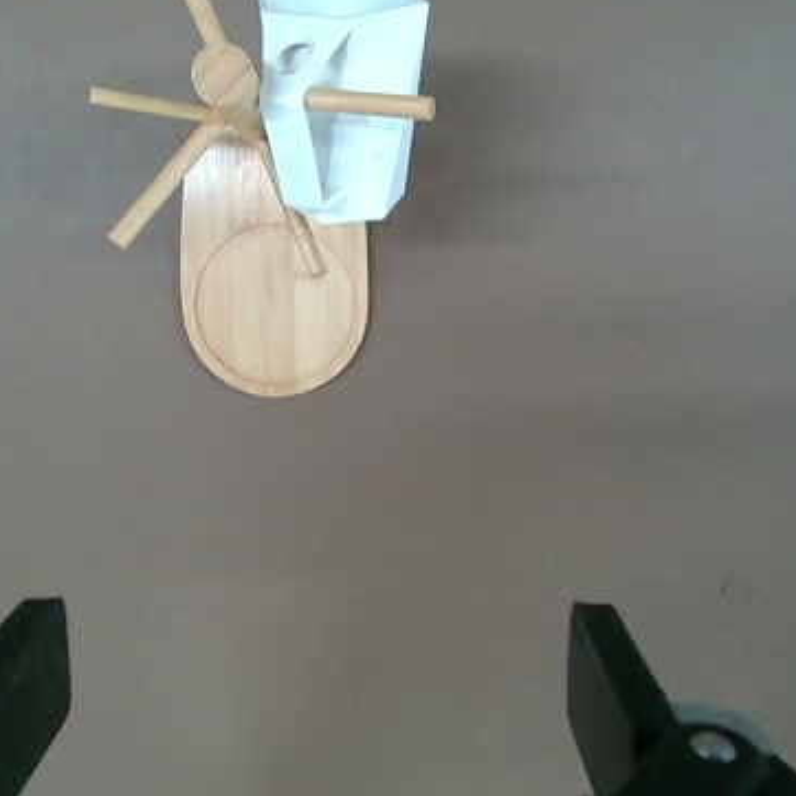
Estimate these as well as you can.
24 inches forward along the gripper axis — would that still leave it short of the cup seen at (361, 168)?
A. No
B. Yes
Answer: A.
